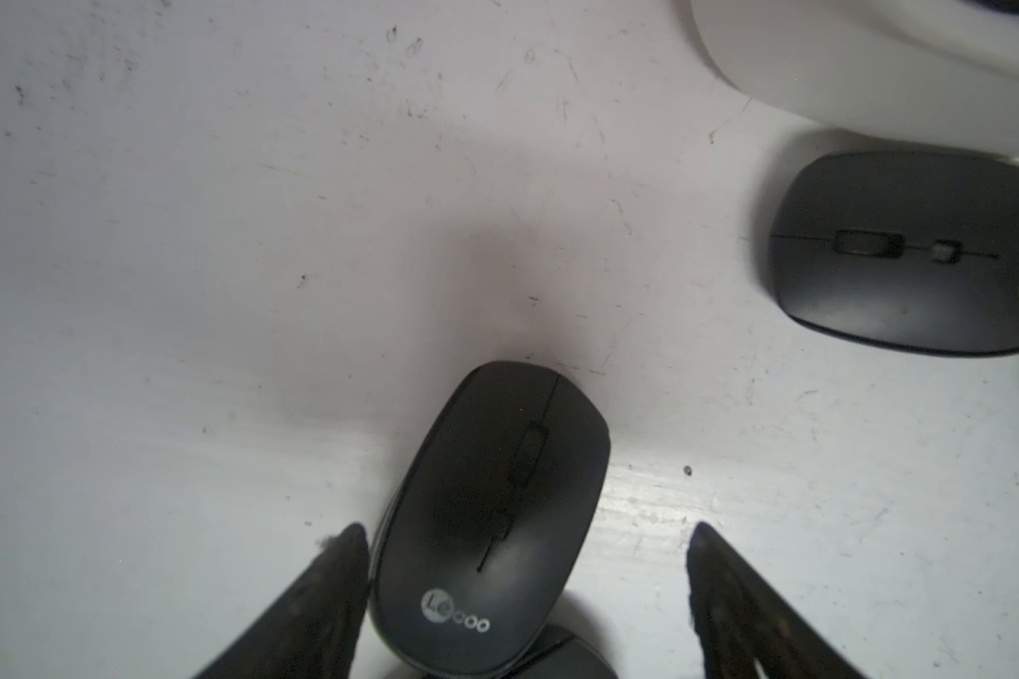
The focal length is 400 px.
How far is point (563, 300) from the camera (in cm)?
13.7
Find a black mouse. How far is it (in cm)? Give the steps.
Pixel: (488, 522)
Edge pixels: (402, 480), (574, 562)
Size in the image = √((574 − 402)² + (562 − 480)²) = 191 px
Real size ≈ 5.6 cm
Distance from the camera = focal length × real size / size in the image = 400 × 5.6 / 191 = 11.7 cm
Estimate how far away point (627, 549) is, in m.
0.146
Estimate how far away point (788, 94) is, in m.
0.115
